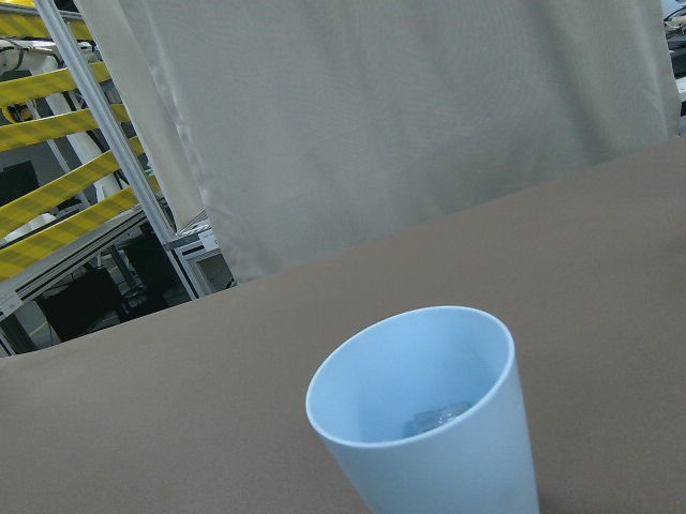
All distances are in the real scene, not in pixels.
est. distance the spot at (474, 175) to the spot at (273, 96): 48 cm.
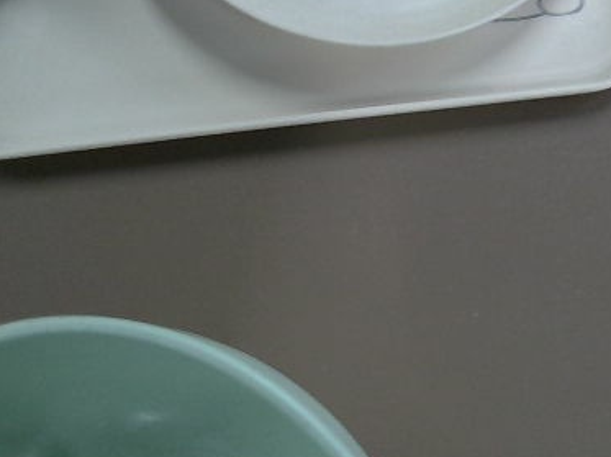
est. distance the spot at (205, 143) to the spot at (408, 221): 9 cm.
